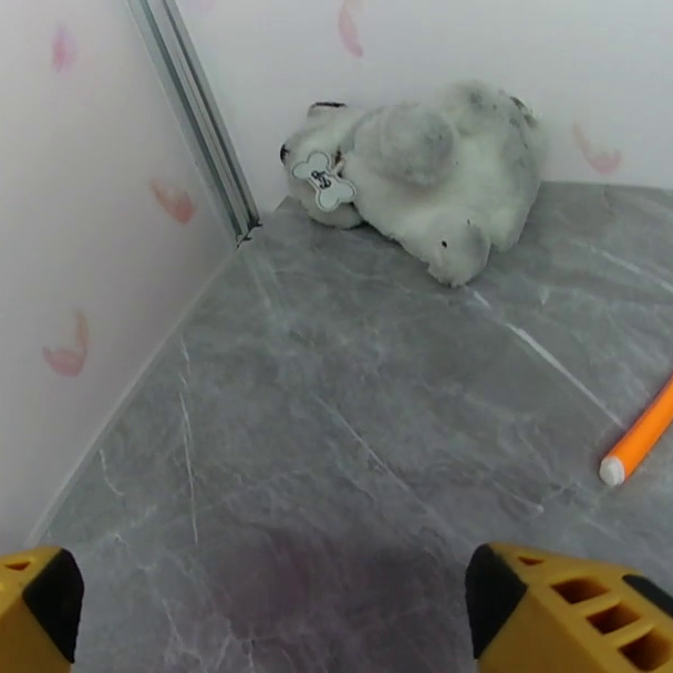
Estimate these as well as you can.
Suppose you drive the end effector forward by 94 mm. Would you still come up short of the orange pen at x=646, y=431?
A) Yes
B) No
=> B
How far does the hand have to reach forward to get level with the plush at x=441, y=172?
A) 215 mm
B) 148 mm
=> A
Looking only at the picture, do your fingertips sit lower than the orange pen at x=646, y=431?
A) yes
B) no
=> A
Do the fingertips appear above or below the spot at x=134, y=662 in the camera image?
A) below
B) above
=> B
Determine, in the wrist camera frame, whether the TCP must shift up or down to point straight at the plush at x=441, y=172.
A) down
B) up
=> B
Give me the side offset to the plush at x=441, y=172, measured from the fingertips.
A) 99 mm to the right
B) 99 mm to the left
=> A
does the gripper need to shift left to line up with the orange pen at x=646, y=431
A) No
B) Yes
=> A
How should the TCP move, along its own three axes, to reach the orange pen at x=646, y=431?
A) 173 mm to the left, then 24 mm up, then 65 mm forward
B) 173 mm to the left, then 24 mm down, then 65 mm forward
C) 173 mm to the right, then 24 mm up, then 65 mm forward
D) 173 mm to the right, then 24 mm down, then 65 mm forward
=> D
